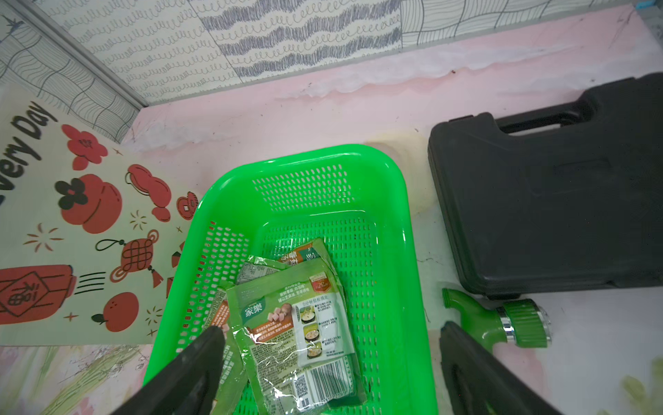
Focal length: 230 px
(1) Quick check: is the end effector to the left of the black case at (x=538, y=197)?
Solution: Yes.
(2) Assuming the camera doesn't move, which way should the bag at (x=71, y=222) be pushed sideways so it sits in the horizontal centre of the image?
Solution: Right.
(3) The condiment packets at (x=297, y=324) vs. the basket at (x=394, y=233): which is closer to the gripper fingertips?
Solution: The basket.
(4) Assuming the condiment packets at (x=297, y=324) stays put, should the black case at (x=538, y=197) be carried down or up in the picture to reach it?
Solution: Down.
